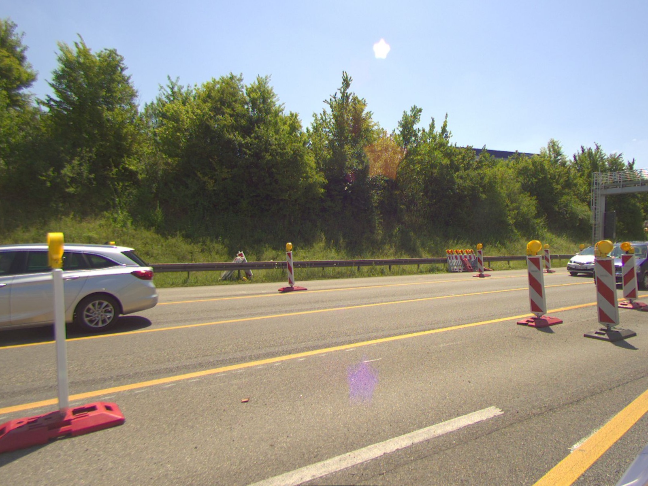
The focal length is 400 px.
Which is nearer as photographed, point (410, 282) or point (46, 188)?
point (410, 282)

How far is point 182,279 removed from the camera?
607 inches

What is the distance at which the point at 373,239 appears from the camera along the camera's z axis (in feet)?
83.7

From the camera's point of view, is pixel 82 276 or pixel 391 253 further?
pixel 391 253

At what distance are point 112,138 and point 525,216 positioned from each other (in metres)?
32.9

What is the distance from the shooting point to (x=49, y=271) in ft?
22.2

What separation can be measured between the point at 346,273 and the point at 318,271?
144 centimetres

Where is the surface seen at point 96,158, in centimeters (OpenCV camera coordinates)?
(-1175, -418, 2137)

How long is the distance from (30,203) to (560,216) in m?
42.3

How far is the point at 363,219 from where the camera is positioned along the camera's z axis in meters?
27.6

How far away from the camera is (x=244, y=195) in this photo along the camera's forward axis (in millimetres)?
24026

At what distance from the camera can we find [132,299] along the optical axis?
24.2ft

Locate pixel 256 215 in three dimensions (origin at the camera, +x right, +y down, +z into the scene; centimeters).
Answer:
(-394, -156, 2406)

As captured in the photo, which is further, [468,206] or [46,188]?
[468,206]

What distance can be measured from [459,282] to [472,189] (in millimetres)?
18350

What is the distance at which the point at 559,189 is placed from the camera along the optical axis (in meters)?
40.6

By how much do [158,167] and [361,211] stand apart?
42.4 ft

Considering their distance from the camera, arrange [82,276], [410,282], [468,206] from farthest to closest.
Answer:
[468,206]
[410,282]
[82,276]

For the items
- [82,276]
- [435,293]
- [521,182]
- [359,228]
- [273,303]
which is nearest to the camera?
[82,276]

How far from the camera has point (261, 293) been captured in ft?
40.9

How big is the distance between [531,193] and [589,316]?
3604 cm

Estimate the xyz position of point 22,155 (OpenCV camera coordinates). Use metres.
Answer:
(-13.88, -3.88, 19.23)

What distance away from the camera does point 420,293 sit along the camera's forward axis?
1204 cm
